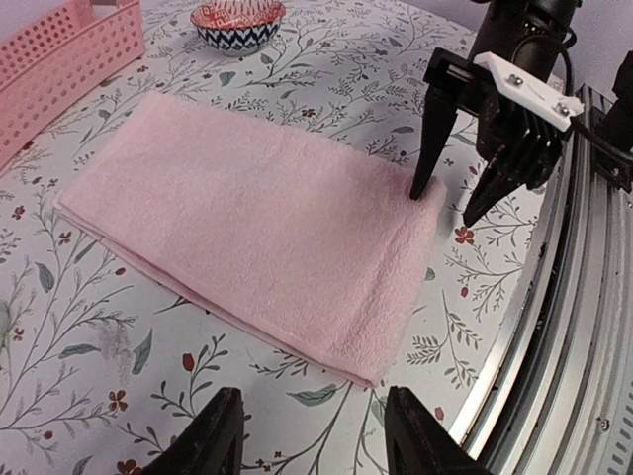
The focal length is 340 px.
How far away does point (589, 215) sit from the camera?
274 mm

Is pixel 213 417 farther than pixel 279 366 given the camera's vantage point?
No

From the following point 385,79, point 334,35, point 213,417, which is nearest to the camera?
point 213,417

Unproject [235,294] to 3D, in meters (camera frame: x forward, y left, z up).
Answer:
(0.204, 0.048, -0.038)

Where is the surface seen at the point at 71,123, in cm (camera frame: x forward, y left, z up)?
(29.9, 27.3, 12.4)

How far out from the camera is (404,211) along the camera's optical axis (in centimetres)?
24.4

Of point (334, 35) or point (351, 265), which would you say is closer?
point (351, 265)

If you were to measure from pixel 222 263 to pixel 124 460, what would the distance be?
0.144 metres

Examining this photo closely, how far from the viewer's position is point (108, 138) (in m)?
0.287

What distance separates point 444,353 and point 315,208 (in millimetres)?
134

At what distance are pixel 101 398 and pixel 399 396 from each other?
185 millimetres

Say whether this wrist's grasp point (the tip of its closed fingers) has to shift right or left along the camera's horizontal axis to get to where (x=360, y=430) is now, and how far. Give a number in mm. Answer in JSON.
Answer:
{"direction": "right", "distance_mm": 27}

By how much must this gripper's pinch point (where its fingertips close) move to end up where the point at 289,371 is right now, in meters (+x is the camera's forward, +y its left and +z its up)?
(0.094, 0.015, -0.030)

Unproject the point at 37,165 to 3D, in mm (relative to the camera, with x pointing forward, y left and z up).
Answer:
(264, 286, 69)

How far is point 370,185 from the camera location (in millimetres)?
252

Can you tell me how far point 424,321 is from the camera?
0.209m

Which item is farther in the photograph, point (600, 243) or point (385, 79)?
point (385, 79)

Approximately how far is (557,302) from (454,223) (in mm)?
114

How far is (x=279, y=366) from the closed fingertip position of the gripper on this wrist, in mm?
101

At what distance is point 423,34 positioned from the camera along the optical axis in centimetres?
45.9

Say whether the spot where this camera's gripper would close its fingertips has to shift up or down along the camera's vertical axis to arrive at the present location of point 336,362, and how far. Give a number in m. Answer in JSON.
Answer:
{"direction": "down", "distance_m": 0.024}

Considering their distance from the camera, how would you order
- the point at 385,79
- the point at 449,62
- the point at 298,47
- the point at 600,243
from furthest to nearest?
1. the point at 298,47
2. the point at 385,79
3. the point at 600,243
4. the point at 449,62

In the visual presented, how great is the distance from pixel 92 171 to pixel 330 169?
21.2 cm

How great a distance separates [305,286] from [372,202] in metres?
0.082

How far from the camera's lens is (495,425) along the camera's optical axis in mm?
183

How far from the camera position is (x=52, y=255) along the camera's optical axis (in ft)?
0.700

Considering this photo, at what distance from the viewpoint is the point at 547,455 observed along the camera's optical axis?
0.155 metres
